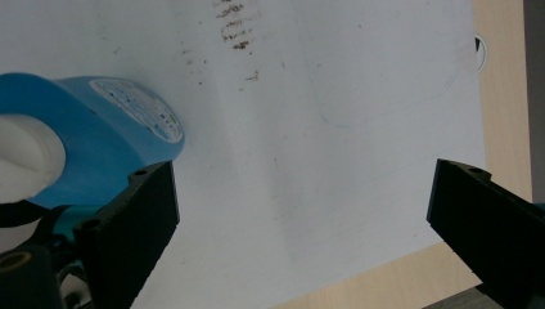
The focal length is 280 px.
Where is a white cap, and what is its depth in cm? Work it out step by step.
Pixel: (32, 156)
Endpoints: (32, 117), (32, 196)
Size in the image = 196 − 117 = 79 px
Actual size ≈ 3.1 cm
Depth = focal length × actual size / size in the image = 280 × 3.1 / 79 = 11.0 cm
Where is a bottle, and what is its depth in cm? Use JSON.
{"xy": [89, 128], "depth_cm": 12.9}
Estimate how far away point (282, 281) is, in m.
0.35
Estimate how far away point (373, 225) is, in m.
0.36
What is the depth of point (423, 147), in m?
0.35
